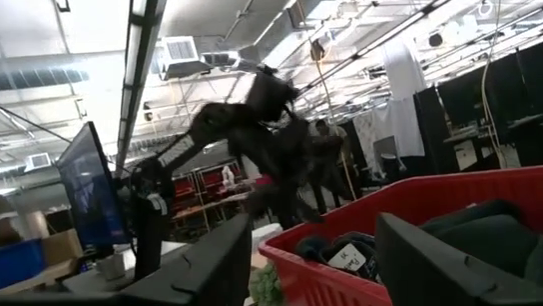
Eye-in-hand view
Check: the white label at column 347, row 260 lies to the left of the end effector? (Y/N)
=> N
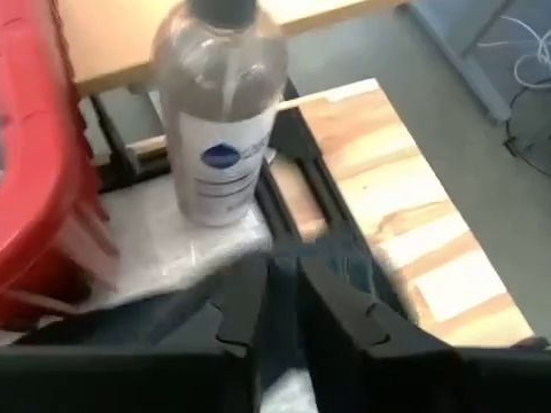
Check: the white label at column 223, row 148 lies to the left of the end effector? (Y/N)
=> Y
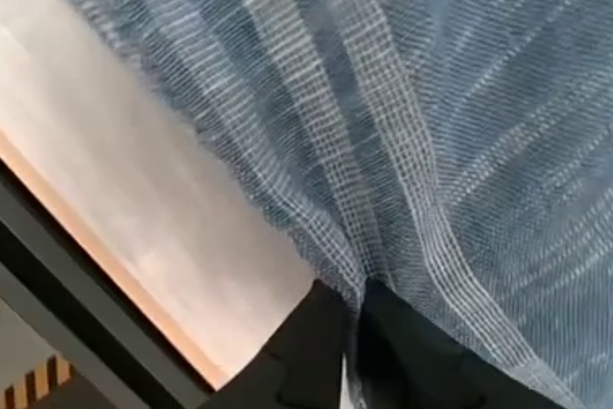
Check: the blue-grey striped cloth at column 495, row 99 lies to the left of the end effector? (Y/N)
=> N
